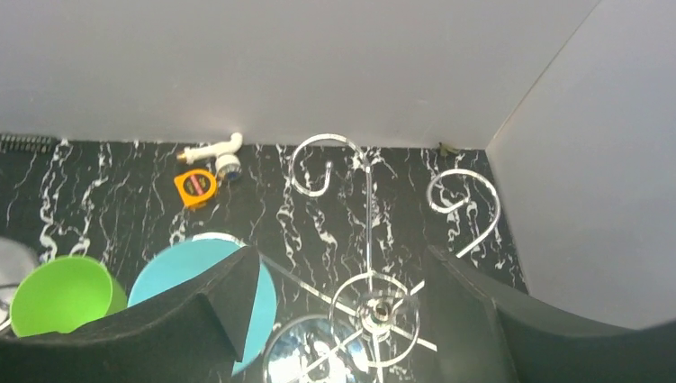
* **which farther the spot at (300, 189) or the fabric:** no fabric in view
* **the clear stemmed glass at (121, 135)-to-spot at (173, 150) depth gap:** not in this picture
